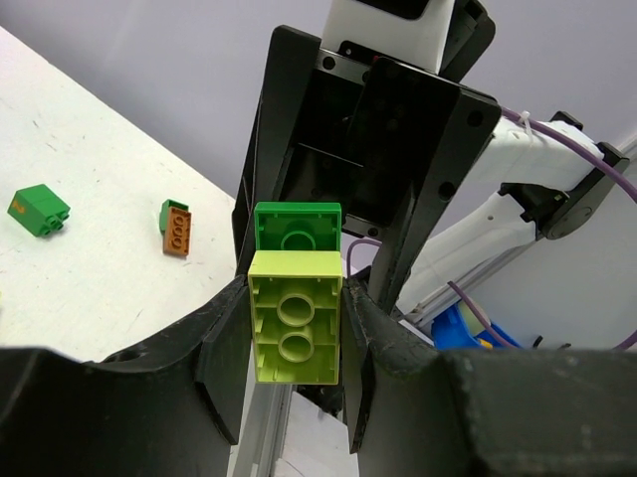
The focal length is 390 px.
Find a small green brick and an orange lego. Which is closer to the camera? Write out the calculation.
Small green brick: at (295, 285), depth ≈ 13.6 cm
Orange lego: at (177, 231), depth ≈ 52.9 cm
Compare the depths: 13.6 < 52.9
Closer to the camera: small green brick
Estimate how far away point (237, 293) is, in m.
0.122
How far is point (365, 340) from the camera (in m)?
0.085
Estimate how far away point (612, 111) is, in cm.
66.3
